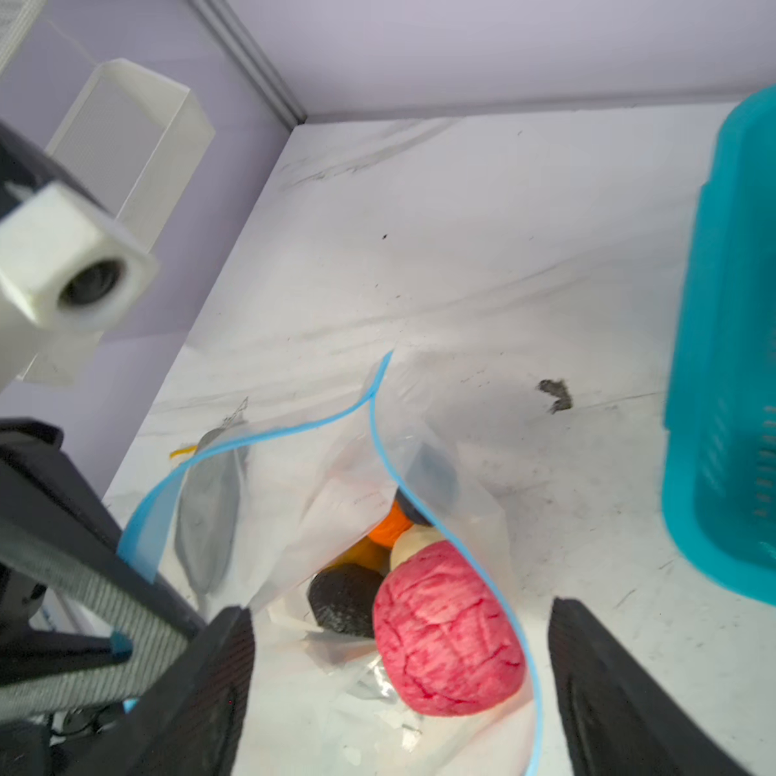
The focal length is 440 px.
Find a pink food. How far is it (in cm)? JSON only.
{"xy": [450, 648], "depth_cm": 18.2}
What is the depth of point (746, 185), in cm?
26.0
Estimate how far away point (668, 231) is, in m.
0.36
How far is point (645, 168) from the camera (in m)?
0.39
